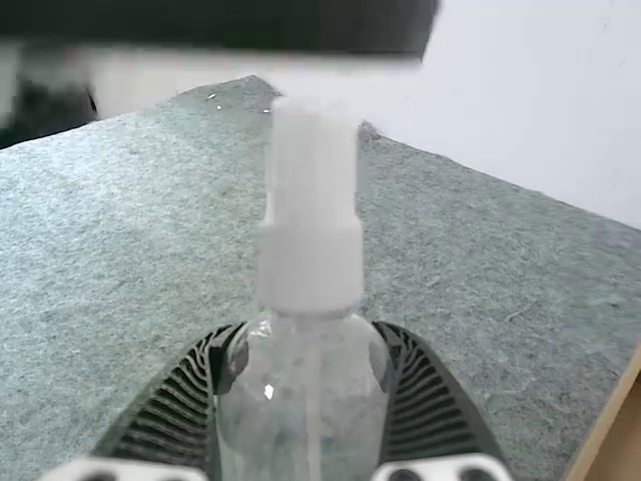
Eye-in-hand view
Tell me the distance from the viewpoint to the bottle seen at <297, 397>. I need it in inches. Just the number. 3.8
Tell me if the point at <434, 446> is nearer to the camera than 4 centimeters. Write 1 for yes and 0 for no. 0
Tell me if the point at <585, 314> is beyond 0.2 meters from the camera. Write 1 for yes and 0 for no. 1
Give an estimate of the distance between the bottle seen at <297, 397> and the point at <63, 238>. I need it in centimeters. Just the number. 32.5
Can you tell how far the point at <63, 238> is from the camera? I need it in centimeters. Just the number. 35.2
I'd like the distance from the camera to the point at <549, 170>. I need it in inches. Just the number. 16.7
